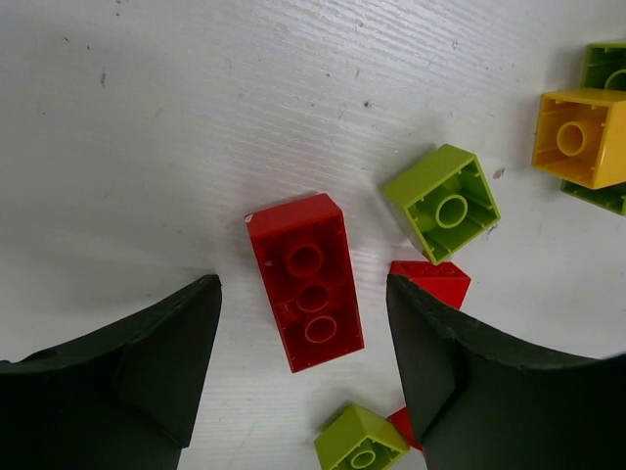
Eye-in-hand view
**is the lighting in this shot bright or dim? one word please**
dim

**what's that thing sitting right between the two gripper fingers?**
it's a long red toy building brick with its hollow side showing.

**Which object, the lime lego located at (443, 204) or the spot at (519, 241), has more distance to the camera? Return JSON.**
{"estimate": "spot at (519, 241)"}

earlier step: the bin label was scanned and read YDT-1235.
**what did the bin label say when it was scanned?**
the bin label read YDT-1235.

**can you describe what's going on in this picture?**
a dark two-fingered gripper is reaching over a pale, slightly marked surface with toy building bricks on it. a red brick lies between the fingers with its hollow underside showing, and more green, red and yellow-orange bricks are scattered to the right and near the bottom.

